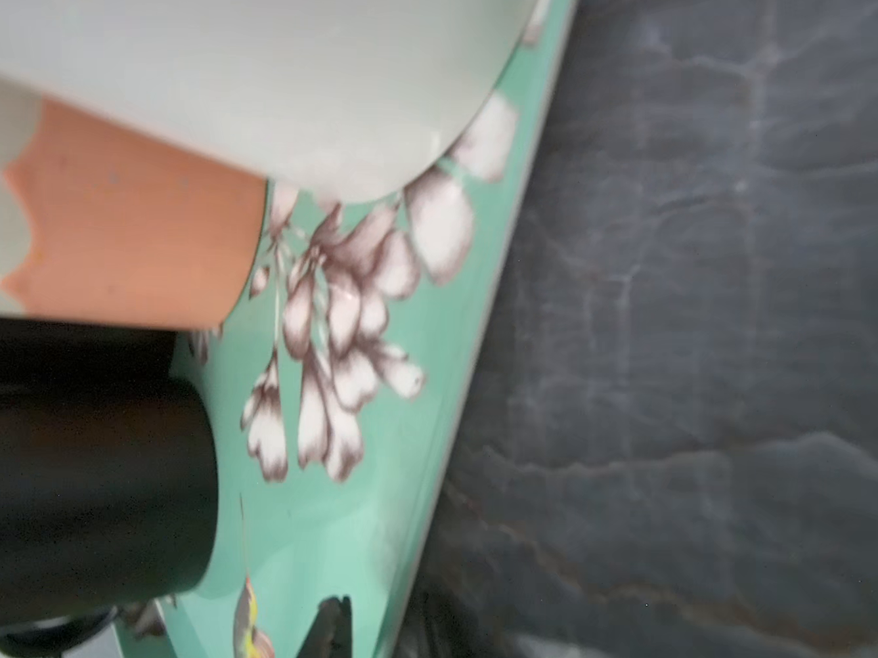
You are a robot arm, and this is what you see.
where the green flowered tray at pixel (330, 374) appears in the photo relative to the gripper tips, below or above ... above
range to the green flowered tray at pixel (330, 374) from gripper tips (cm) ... 5.6
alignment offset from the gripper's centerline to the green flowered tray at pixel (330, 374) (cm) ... 1.3 left / 3.2 up
